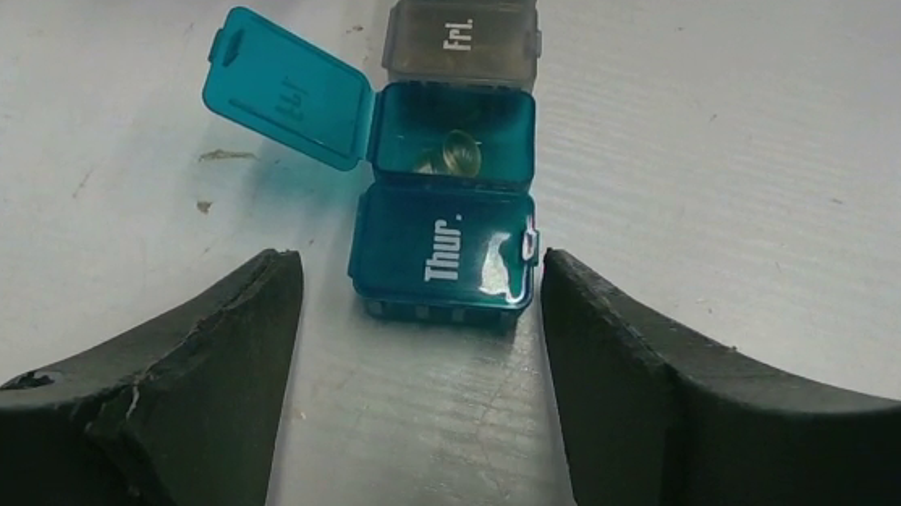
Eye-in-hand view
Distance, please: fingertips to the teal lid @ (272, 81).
5.3 cm
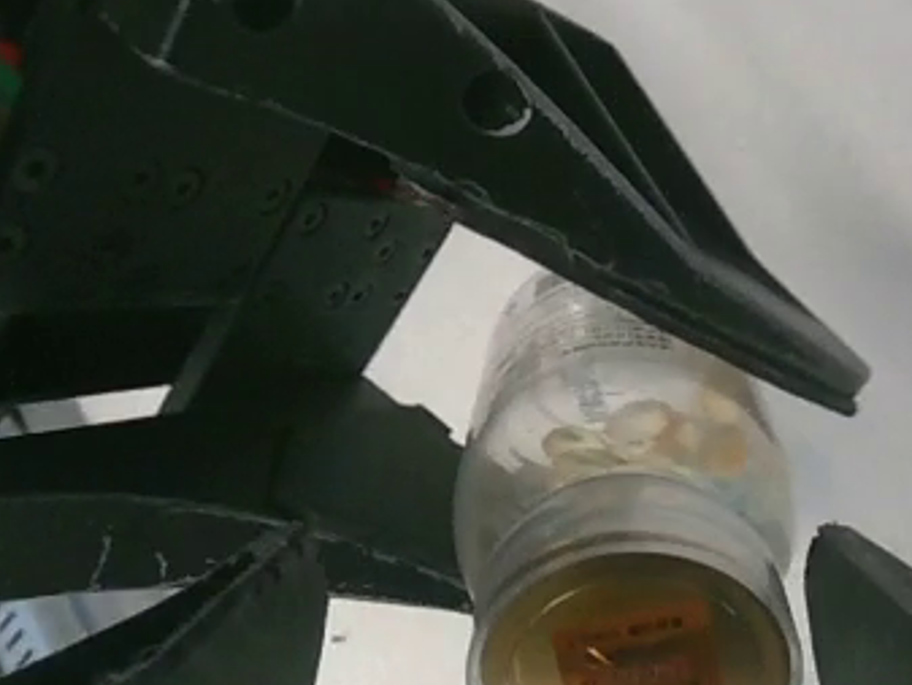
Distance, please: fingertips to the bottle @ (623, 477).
2.1 cm
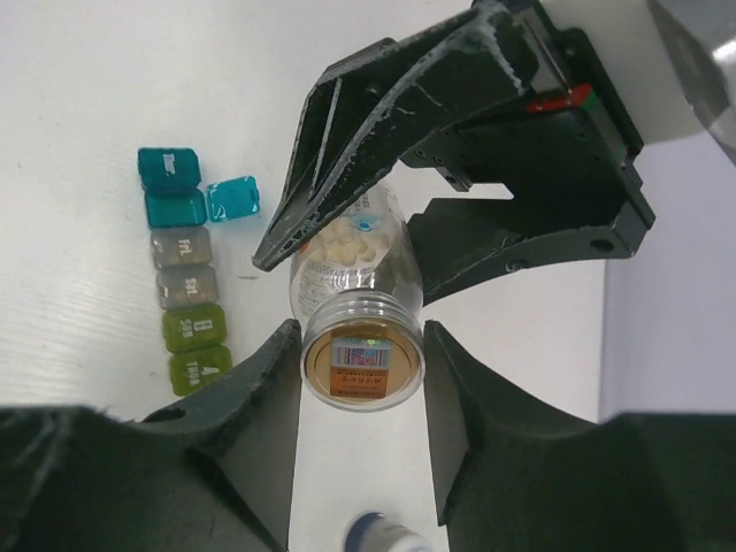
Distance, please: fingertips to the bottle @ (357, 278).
1.8 cm
